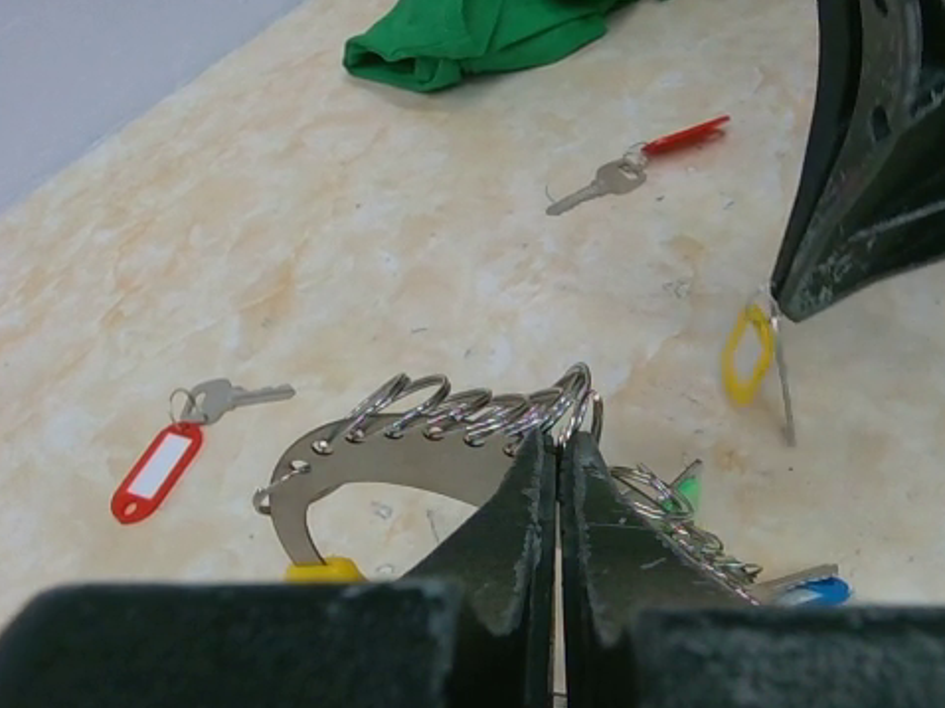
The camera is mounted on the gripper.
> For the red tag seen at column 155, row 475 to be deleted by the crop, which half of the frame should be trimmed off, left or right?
left
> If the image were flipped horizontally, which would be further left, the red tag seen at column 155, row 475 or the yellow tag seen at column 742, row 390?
the yellow tag
